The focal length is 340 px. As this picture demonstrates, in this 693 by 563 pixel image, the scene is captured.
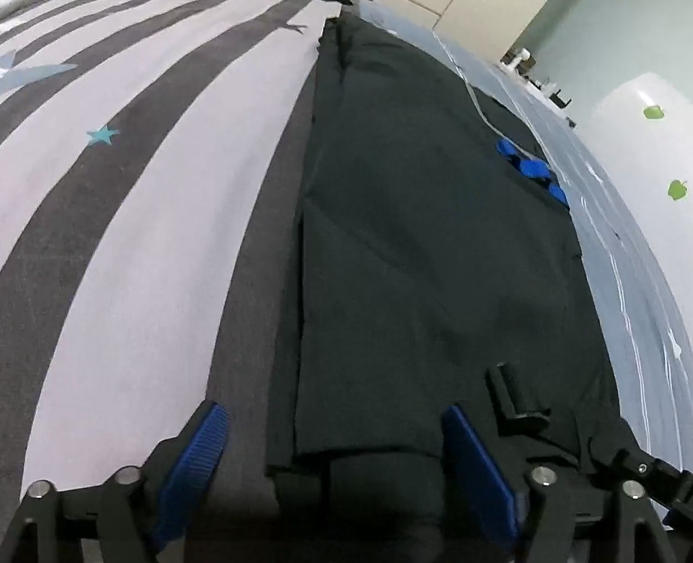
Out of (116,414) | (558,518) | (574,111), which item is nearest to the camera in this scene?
(558,518)

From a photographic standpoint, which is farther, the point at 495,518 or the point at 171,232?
the point at 171,232

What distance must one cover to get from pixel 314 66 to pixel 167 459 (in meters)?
0.333

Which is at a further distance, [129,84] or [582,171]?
[582,171]

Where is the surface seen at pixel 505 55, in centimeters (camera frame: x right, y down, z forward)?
(82.6, -120.0, 137.5)

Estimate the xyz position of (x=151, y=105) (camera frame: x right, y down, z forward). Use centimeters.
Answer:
(-11.9, -11.2, 16.9)

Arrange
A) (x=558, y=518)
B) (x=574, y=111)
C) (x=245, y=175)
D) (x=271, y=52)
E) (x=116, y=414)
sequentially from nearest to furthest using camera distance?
(x=558, y=518)
(x=116, y=414)
(x=245, y=175)
(x=271, y=52)
(x=574, y=111)

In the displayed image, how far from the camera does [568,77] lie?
1.265 meters

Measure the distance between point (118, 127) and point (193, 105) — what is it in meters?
0.052

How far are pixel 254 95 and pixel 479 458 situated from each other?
0.804 ft

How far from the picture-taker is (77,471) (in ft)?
0.231

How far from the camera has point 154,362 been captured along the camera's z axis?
0.103 metres

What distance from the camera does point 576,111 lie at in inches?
45.40

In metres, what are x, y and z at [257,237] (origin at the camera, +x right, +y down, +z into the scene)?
(-0.040, -0.020, 0.149)

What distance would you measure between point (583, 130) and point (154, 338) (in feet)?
5.203

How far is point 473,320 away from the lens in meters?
0.141

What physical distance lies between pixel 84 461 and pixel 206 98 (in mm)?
214

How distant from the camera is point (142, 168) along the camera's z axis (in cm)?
14.2

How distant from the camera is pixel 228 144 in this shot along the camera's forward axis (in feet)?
0.571

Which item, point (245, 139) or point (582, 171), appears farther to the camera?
point (582, 171)

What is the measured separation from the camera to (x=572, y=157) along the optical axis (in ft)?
2.217

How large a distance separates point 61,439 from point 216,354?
0.066 m

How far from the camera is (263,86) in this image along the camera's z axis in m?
0.225
